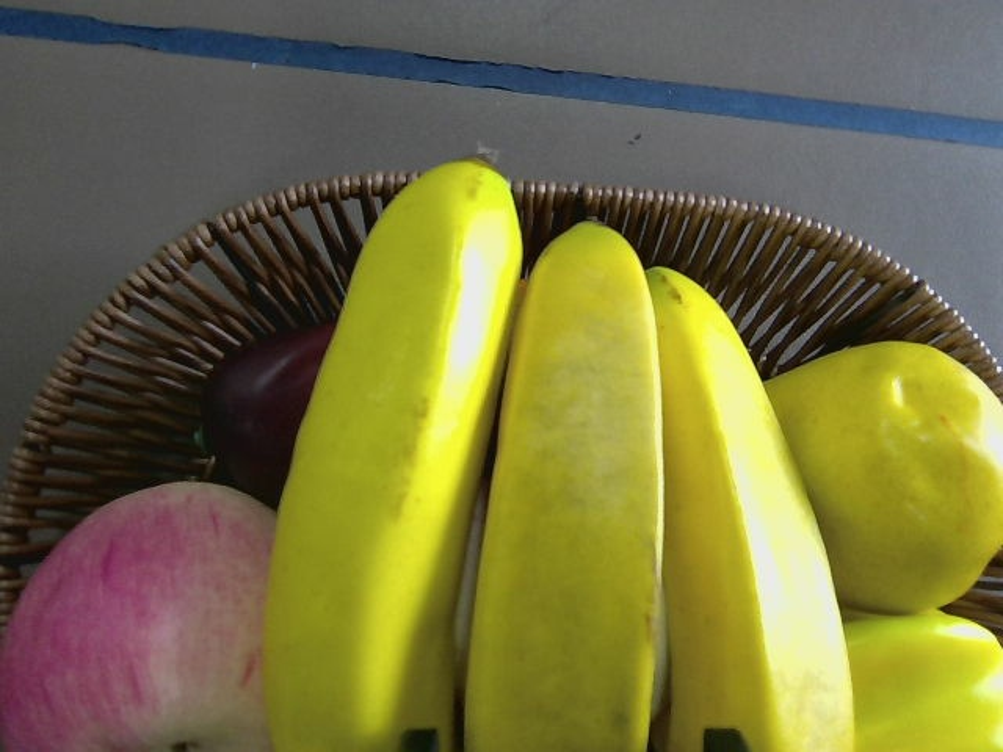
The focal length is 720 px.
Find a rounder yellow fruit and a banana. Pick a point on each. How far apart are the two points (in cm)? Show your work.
Rounder yellow fruit: at (894, 430), depth ≈ 18.1 cm
Banana: at (392, 442), depth ≈ 14.9 cm
Offset in the image plane ≈ 12.0 cm
Depth offset = 18.1 - 14.9 = 3.2 cm
Straight-line distance = sqrt(offset in the image plane^2 + depth offset^2) = sqrt(12.0^2 + 3.2^2) = 12.4 cm
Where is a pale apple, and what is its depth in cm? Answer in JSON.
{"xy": [130, 654], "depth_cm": 15.8}
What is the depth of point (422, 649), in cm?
15.2
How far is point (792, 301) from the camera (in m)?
0.236
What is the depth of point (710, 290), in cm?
23.8
